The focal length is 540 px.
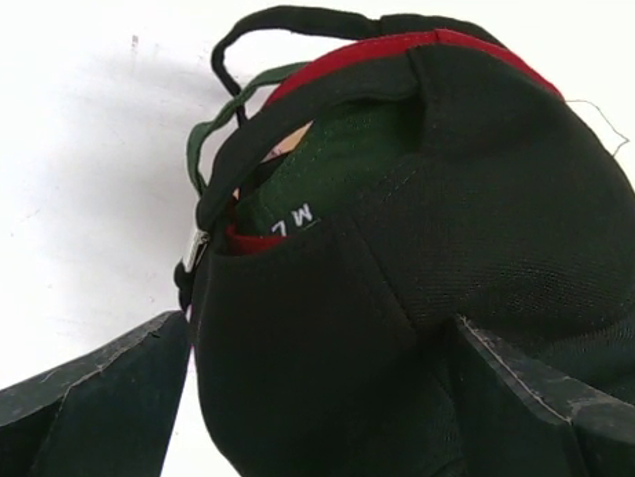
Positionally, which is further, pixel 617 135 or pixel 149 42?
pixel 617 135

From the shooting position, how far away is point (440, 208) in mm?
159

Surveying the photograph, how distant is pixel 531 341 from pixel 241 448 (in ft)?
0.311

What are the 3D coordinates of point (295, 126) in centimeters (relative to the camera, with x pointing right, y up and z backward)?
(-0.7, 3.5, -17.1)

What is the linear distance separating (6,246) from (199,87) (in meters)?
0.169

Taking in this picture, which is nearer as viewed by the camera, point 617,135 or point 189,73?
point 189,73

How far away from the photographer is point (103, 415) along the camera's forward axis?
9.7cm

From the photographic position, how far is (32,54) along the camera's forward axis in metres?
0.358

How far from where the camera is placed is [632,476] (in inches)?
2.08

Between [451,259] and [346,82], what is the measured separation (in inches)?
2.56

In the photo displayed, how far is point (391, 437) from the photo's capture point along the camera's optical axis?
0.512ft

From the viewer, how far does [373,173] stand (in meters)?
0.168

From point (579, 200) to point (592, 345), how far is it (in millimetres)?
46

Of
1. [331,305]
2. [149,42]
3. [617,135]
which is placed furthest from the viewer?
[617,135]

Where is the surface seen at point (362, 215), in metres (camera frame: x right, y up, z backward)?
(0.013, 0.006, -0.155)

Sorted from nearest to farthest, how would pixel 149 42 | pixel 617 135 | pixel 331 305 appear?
pixel 331 305, pixel 149 42, pixel 617 135

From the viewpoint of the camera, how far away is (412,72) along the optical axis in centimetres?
17.6

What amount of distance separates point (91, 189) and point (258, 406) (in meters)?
0.265

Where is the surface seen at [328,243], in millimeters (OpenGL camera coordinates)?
(3, -1, -154)

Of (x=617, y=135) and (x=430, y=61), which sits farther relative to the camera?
(x=617, y=135)

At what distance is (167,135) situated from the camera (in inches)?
14.92

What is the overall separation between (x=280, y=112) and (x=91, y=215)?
0.822 feet

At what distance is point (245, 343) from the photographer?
161 millimetres
